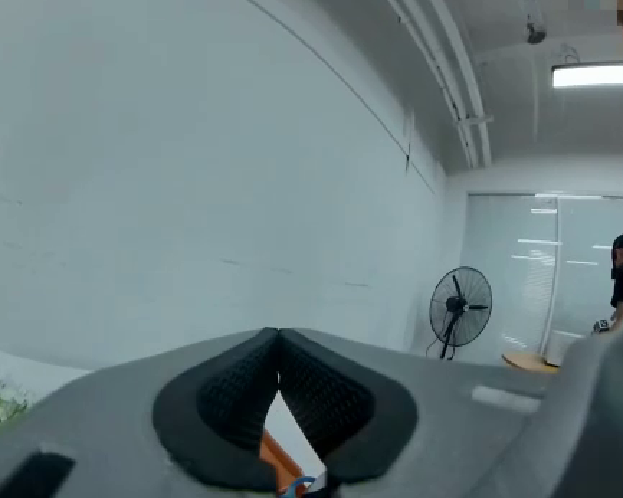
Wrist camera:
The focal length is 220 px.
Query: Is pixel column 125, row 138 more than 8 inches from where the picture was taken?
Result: yes
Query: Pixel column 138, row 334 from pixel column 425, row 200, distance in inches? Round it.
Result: 94 inches
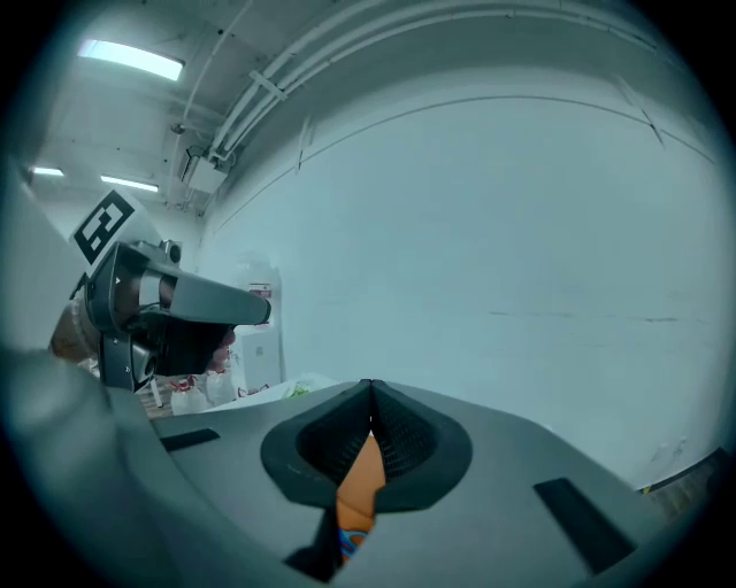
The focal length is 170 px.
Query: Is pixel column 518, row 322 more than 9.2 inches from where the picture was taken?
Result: yes
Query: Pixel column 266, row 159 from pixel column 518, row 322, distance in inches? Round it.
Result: 103 inches
